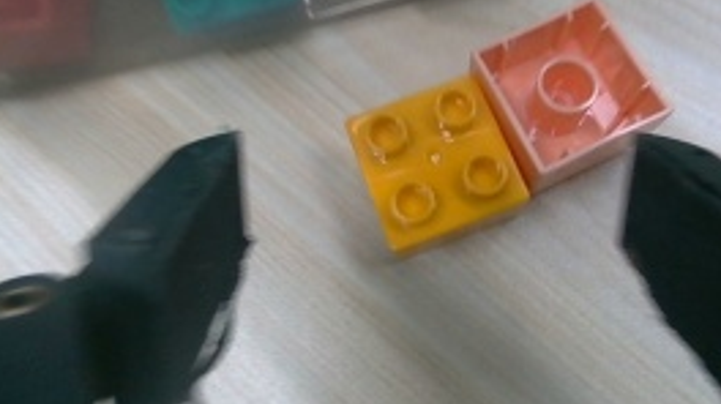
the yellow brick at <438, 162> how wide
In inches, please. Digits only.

1.2

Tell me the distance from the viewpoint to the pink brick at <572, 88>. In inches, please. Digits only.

5.2

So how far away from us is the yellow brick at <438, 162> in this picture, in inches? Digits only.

5.1

